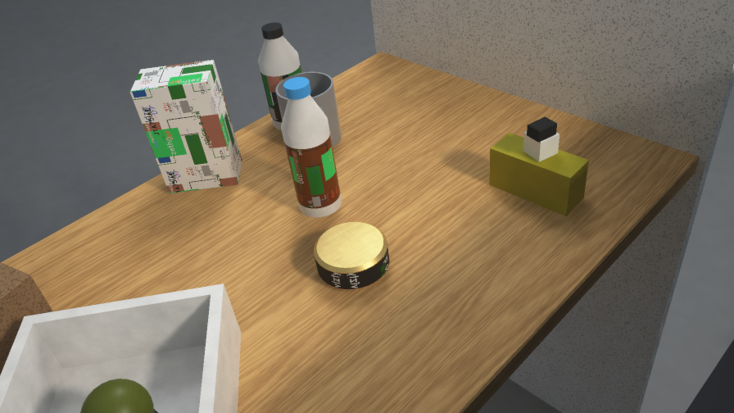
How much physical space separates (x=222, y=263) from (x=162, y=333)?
0.14 meters

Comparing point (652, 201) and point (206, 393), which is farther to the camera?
point (652, 201)

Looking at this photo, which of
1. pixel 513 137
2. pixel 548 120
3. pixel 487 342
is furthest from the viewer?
pixel 513 137

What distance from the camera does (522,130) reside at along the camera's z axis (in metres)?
0.92

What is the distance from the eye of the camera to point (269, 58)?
3.025 feet

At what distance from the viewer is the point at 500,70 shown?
99.3 cm

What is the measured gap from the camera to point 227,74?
9.295 feet

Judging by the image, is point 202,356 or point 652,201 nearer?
point 202,356

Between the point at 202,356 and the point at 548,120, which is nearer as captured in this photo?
the point at 202,356

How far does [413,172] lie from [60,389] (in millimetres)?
498

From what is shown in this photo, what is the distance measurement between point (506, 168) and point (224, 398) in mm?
439

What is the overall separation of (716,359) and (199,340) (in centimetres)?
124.8

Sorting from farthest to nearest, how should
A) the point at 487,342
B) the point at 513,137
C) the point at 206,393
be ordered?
the point at 513,137
the point at 487,342
the point at 206,393

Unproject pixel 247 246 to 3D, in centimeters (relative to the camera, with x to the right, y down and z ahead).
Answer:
(-14.9, 5.0, 78.8)

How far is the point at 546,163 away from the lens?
75.6 centimetres

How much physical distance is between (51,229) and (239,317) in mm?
1647

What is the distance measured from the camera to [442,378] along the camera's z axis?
60.6cm

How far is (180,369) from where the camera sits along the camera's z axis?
2.116 ft

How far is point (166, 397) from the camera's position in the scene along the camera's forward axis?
621 mm

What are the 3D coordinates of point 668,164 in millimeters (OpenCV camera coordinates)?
(393, -55, 823)

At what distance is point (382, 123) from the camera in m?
0.98

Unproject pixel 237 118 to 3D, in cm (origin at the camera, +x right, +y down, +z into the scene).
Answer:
(-51.8, -35.1, 251.3)

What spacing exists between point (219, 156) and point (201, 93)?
0.318 feet
